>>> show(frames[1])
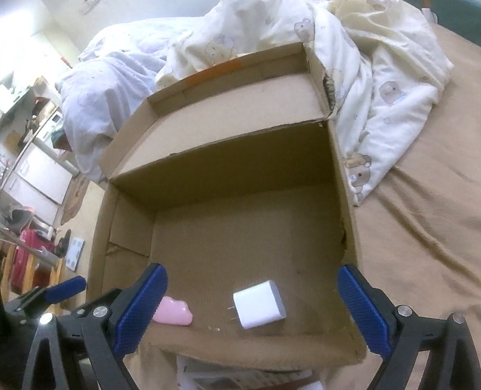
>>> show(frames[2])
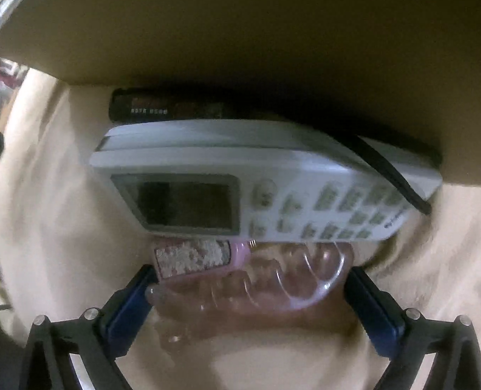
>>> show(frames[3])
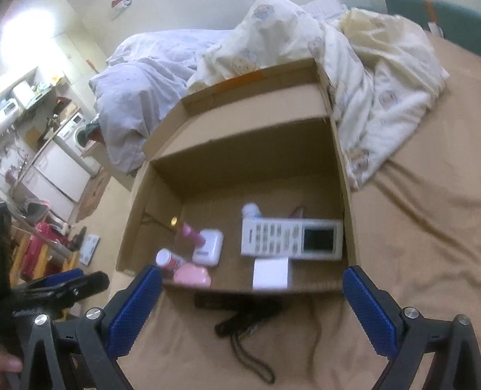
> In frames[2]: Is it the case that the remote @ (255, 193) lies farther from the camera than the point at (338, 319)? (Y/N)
N.
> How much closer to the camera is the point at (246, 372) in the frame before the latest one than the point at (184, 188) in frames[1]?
19.4 cm.
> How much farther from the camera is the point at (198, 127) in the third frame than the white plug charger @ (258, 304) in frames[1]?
16.9 cm.
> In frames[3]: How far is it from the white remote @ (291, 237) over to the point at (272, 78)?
29.6 cm.
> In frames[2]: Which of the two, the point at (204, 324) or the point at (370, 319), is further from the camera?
The point at (204, 324).
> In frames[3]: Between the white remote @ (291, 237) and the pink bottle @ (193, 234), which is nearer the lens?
The white remote.
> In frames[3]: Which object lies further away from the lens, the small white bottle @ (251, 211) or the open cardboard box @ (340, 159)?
The small white bottle.
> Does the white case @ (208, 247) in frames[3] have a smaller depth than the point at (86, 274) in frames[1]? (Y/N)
Y.
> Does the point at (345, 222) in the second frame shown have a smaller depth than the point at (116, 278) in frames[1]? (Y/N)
Y.
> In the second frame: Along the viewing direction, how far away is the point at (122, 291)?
7.6 cm.
